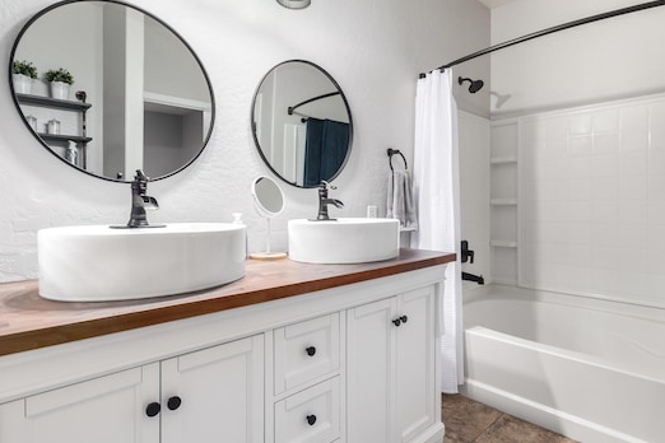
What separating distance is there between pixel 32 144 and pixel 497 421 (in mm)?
2332

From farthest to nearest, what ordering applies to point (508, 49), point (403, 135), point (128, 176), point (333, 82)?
point (508, 49), point (403, 135), point (333, 82), point (128, 176)

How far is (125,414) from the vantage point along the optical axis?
90cm

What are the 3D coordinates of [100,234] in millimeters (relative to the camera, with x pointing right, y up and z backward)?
(-514, -28, -891)

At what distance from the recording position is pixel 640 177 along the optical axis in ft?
8.13

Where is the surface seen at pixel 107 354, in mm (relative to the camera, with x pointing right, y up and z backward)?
(-470, -278, -854)

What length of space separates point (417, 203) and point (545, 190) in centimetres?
121

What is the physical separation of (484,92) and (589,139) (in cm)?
85

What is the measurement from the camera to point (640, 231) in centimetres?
250

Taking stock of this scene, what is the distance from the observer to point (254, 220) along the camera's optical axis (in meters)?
1.69

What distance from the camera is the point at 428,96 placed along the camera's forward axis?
7.71 ft

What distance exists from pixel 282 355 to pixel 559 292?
8.07 ft

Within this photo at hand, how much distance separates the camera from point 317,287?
120 centimetres

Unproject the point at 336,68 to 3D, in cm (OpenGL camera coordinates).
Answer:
(3, 80, -203)

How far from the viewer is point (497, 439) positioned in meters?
1.92

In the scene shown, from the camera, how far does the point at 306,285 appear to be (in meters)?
1.17

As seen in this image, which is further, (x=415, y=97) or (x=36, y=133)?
(x=415, y=97)

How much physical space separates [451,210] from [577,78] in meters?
1.54

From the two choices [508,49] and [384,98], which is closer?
[384,98]

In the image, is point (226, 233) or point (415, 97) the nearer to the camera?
point (226, 233)

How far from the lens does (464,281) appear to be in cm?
289

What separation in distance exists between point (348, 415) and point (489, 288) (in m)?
2.13

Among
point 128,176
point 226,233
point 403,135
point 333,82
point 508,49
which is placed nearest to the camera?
point 226,233
